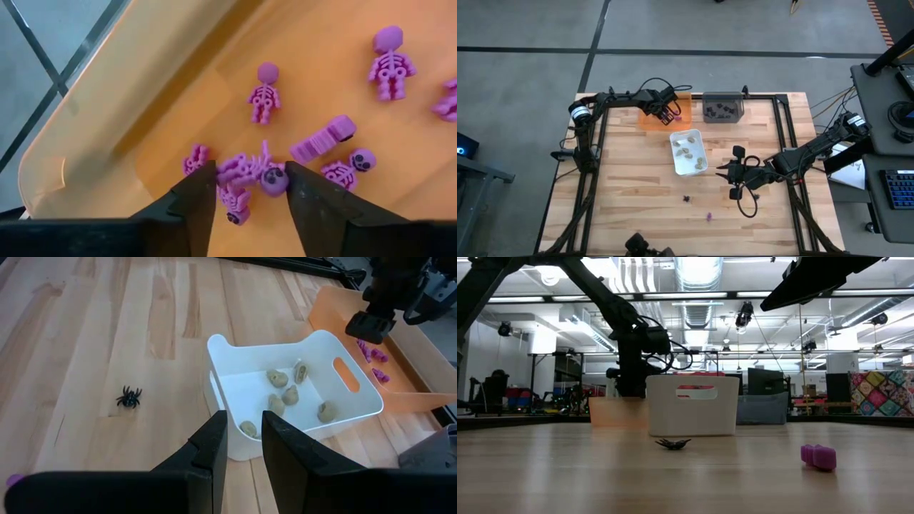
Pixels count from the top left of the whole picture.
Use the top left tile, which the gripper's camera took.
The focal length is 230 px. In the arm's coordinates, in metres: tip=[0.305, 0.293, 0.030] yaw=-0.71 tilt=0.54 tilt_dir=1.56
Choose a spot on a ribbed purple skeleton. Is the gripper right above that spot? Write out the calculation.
Ribbed purple skeleton: pixel (247, 171)
Spot straight below the gripper: (257, 169)
Gap right in the picture ≈ -0.005 m
Gap up in the picture ≈ -0.002 m
Picture right, in the arm's axes = (cos(yaw), sin(yaw)) = (cos(-0.71), sin(-0.71)) = (0.758, -0.652)
Picture up, in the arm's axes = (-sin(yaw), cos(yaw)) = (0.652, 0.758)
Move = gap right × picture right + gap up × picture up = -0.005 × (0.758, -0.652) + (-0.002) × (0.652, 0.758) = (-0.005, 0.002) m
Goal = tip + move = (0.305, 0.293) + (-0.005, 0.002) = (0.300, 0.295) m
Distance to move = √((-0.005)² + 0.002²) = 0.005 m
Lined up (within 0.02 m)? 0.005 < 0.02, so yes
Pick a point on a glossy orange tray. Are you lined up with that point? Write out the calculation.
Glossy orange tray: pixel (93, 135)
Spot straight below the gripper: (257, 169)
Gap right in the picture ≈ -0.099 m
Gap up in the picture ≈ 0.018 m
Picture right, in the arm's axes = (cos(yaw), sin(yaw)) = (cos(-0.71), sin(-0.71)) = (0.758, -0.652)
Picture up, in the arm's axes = (-sin(yaw), cos(yaw)) = (0.652, 0.758)
Move = gap right × picture right + gap up × picture up = -0.099 × (0.758, -0.652) + 0.018 × (0.652, 0.758) = (-0.063, 0.078) m
Goal = tip + move = (0.305, 0.293) + (-0.063, 0.078) = (0.242, 0.371) m
Distance to move = √((-0.063)² + 0.078²) = 0.100 m
Lined up (within 0.02 m)? 0.100 ≥ 0.02, so no
